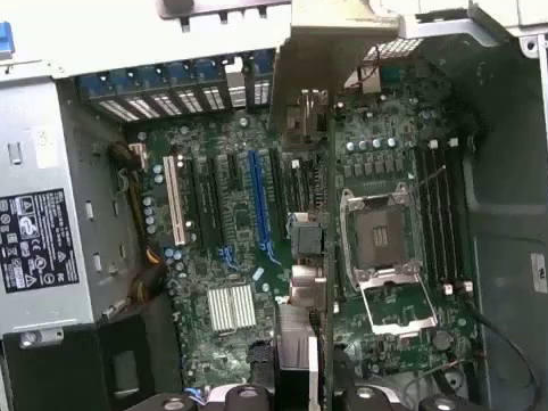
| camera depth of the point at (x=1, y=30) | 0.302 m |
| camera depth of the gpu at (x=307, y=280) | 0.139 m |
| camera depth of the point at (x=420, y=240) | 0.453 m |
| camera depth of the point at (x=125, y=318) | 0.321 m |
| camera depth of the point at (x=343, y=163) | 0.450 m |
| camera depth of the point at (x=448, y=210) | 0.453 m |
